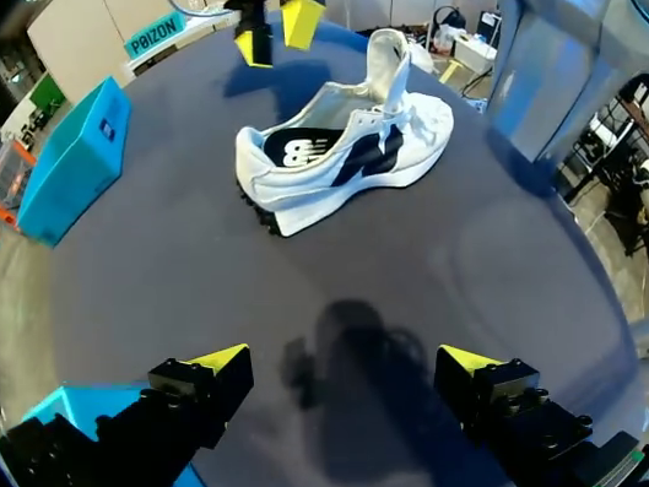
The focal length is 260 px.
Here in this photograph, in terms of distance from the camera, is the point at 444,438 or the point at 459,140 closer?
the point at 444,438

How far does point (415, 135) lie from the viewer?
265 mm

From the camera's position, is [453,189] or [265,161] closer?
[265,161]

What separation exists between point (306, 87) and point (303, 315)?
39.5 centimetres

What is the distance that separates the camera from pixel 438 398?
20.9 cm

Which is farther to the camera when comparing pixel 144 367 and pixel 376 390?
pixel 144 367

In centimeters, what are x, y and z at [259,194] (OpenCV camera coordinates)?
(-6.3, -4.7, 24.1)

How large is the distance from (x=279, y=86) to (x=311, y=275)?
0.378 metres

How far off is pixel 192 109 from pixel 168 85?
25.1 centimetres

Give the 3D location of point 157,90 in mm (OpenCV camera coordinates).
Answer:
(-493, -443, 537)

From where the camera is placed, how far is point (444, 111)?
0.900 feet

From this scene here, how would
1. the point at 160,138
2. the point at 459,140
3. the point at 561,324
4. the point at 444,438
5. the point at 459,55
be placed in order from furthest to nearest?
the point at 459,55 > the point at 160,138 > the point at 459,140 > the point at 561,324 > the point at 444,438

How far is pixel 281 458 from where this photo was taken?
201mm

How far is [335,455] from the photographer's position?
0.198 m

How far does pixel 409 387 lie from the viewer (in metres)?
0.219

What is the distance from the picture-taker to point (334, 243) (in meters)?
0.288

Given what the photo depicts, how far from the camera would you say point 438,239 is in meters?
0.275

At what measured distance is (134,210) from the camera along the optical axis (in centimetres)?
35.3

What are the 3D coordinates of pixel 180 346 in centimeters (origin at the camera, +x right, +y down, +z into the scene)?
(-17.4, 12.0, 25.9)

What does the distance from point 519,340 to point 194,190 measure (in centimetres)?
47.1

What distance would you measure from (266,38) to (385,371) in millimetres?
316

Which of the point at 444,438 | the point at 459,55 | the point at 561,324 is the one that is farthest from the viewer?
the point at 459,55

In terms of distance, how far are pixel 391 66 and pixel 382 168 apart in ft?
0.375
